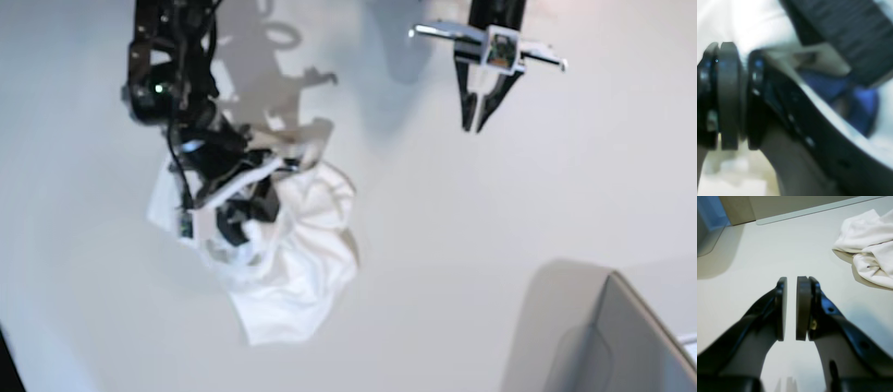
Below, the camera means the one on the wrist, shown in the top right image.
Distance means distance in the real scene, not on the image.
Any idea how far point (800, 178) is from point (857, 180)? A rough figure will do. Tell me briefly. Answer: ~0.02 metres
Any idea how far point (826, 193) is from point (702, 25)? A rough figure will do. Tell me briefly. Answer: ~0.25 metres
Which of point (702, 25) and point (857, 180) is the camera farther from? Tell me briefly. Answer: Point (702, 25) is further.
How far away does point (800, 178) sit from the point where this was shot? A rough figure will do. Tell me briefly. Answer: It's roughly 0.07 metres from the lens.
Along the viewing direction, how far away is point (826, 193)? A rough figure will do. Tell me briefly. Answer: Around 0.06 metres.
